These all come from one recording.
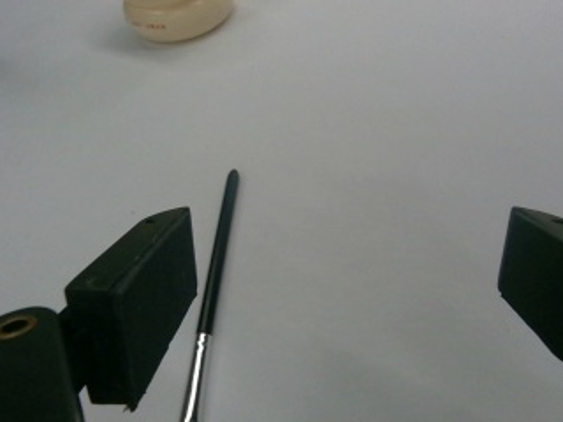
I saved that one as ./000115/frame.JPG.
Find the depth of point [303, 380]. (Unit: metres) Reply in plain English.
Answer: Relative to the camera, point [303, 380] sits at a depth of 0.163 m.
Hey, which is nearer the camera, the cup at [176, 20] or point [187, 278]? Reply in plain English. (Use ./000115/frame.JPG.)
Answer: The nearer to the camera, of the cup at [176, 20] and point [187, 278], is point [187, 278].
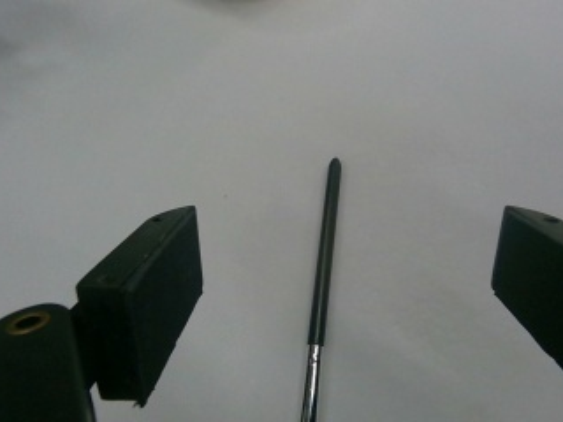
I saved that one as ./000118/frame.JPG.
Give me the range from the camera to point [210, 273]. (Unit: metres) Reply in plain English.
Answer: In this image, the depth of point [210, 273] is roughly 0.200 m.
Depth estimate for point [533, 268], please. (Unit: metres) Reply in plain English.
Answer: The camera sees point [533, 268] at a depth of 0.082 m.
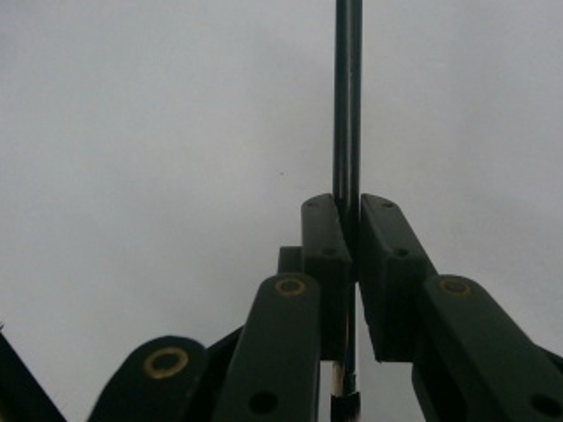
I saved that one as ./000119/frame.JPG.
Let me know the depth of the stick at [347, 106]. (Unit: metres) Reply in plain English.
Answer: The depth of the stick at [347, 106] is 0.089 m.
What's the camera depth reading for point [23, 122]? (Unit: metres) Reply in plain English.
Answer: Point [23, 122] appears at a camera distance of 0.223 m.
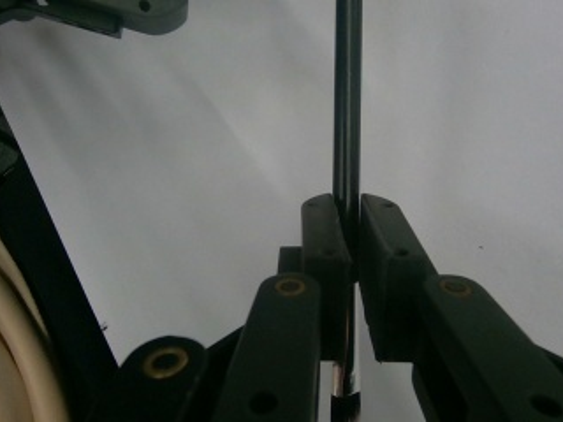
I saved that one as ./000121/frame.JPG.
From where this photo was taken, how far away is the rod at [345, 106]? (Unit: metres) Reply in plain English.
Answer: The depth of the rod at [345, 106] is 0.089 m.
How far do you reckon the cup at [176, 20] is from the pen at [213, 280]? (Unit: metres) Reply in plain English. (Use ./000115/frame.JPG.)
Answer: The distance separating the cup at [176, 20] and the pen at [213, 280] is roughly 0.246 m.
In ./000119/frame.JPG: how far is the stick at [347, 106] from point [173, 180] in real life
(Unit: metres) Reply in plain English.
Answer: Taking depth into account, point [173, 180] and the stick at [347, 106] are 0.124 m apart.
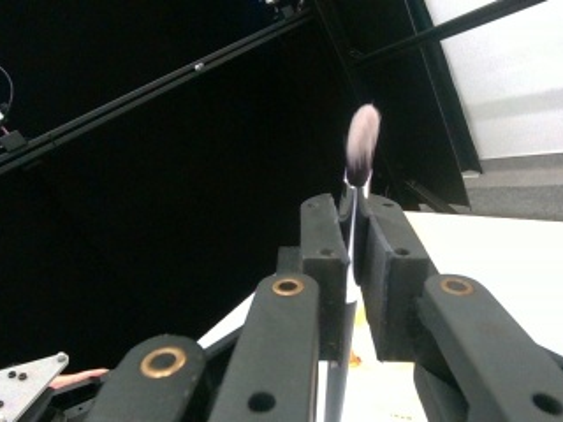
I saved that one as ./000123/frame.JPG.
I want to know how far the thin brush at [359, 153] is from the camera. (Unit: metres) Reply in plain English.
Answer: In this image, the depth of the thin brush at [359, 153] is roughly 0.091 m.
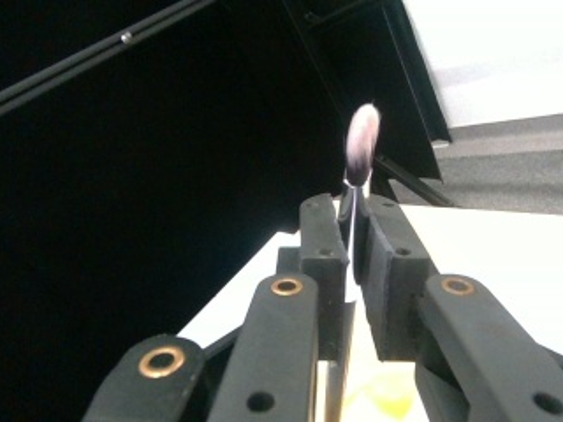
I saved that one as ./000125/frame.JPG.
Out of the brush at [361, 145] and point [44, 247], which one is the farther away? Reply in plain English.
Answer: Between the brush at [361, 145] and point [44, 247], the more distant from the lens is point [44, 247].
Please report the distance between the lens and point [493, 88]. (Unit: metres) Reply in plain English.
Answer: Measured from the camera, point [493, 88] is 1.535 m away.
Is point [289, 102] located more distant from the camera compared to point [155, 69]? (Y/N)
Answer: Y
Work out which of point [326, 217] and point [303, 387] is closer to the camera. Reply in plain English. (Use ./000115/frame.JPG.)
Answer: In the depth comparison of point [326, 217] and point [303, 387], the closer one is point [303, 387].
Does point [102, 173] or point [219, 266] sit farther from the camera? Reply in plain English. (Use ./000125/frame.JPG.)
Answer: Comparing point [102, 173] with point [219, 266], the object at greater depth is point [219, 266].
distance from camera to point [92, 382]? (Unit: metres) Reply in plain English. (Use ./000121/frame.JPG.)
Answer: Point [92, 382] appears at a camera distance of 0.269 m.
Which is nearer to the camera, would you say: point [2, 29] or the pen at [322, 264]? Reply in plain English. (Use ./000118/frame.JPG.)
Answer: Checking point [2, 29] against the pen at [322, 264], the one with less depth is the pen at [322, 264].
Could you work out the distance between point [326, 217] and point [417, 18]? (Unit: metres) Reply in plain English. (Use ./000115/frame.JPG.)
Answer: Straight-line distance, point [326, 217] to point [417, 18]: 0.217 m.
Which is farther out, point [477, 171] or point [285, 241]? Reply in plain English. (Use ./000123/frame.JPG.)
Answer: Ranking point [477, 171] and point [285, 241] by depth, the farther comes out as point [477, 171].
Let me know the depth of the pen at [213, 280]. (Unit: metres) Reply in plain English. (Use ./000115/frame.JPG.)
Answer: In camera coordinates, the pen at [213, 280] has a depth of 0.198 m.
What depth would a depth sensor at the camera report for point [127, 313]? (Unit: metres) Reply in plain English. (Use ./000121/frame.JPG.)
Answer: Relative to the camera, point [127, 313] sits at a depth of 0.174 m.
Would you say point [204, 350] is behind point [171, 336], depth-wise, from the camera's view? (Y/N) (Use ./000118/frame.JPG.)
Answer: Y
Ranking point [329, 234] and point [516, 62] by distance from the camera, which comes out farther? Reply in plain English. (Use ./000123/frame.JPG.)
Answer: Between point [516, 62] and point [329, 234], the one that lies farther from the camera is point [516, 62].
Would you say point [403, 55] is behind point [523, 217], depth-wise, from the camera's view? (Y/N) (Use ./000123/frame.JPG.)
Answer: N
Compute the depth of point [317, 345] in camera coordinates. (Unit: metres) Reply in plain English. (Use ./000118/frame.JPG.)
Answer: The camera sees point [317, 345] at a depth of 0.172 m.
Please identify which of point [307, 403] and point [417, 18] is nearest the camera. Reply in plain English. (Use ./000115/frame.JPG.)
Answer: Of point [307, 403] and point [417, 18], the camera is closer to point [307, 403].
